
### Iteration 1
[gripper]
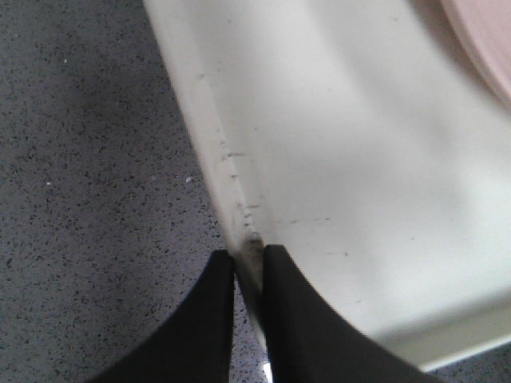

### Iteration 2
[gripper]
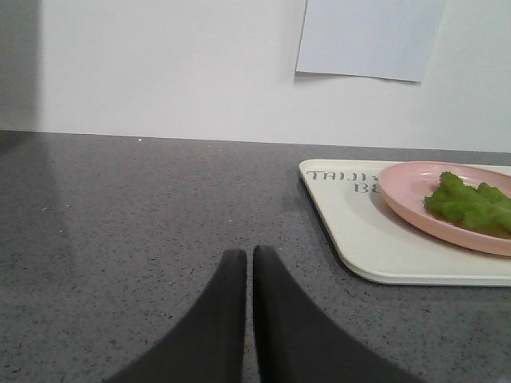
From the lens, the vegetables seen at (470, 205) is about 39.7 centimeters away.
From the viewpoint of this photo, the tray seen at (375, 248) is 36.5 centimeters away.
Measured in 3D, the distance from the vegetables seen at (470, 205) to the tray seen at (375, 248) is 11.6 centimeters.
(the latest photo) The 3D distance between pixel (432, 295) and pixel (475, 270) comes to 6.6 centimeters.
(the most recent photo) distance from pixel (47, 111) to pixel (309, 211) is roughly 46.3 centimeters
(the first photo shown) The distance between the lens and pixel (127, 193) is 27.0 centimeters.
